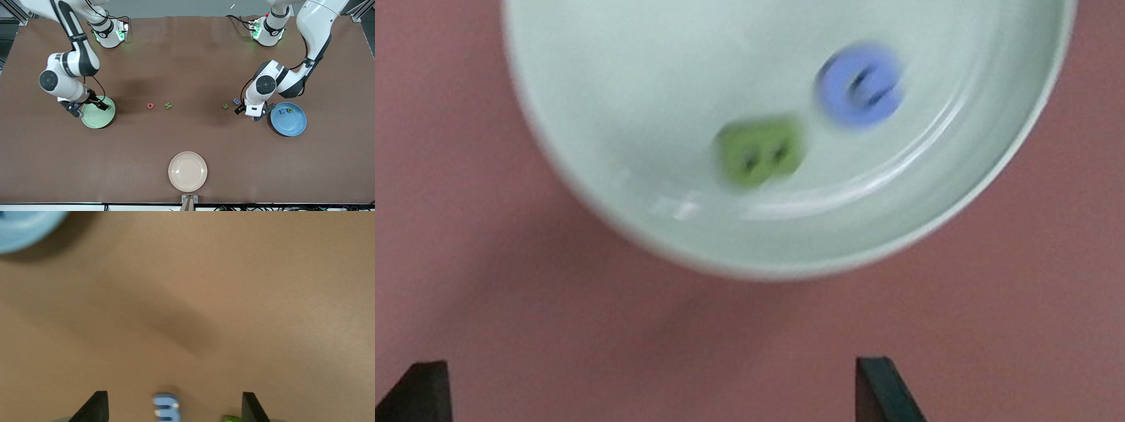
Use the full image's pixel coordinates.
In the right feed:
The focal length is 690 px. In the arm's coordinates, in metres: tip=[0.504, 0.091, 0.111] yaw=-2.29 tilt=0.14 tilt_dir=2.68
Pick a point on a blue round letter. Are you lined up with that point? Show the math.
Blue round letter: pixel (859, 82)
Spot straight below the gripper: (657, 220)
Offset right in the picture ≈ 0.077 m
Offset up in the picture ≈ 0.047 m
Picture right, in the arm's axes = (cos(yaw), sin(yaw)) = (cos(-2.29), sin(-2.29)) = (-0.659, -0.752)
Picture up, in the arm's axes = (-sin(yaw), cos(yaw)) = (0.752, -0.659)
Move = offset right * picture right + offset up * picture up = 0.077 * (-0.659, -0.752) + 0.047 * (0.752, -0.659) = (-0.015, -0.089) m
New position = tip + move = (0.504, 0.091) + (-0.015, -0.089) = (0.489, 0.002) m
Length of the move = sqrt((-0.015)^2 + (-0.089)^2) = 0.090 m
Lined up (within 0.02 m)? 0.090 >= 0.02, so no
